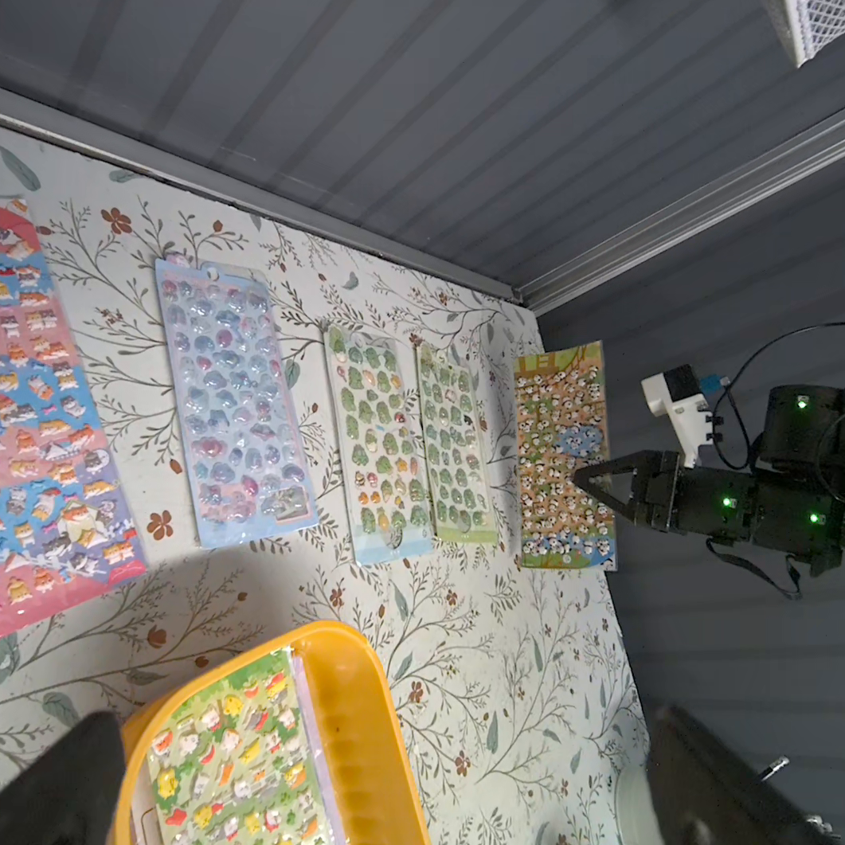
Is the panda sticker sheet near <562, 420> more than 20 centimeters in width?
Nope.

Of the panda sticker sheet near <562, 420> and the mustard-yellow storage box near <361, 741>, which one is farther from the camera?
panda sticker sheet

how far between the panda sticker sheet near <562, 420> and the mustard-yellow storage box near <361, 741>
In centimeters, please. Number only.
36.3

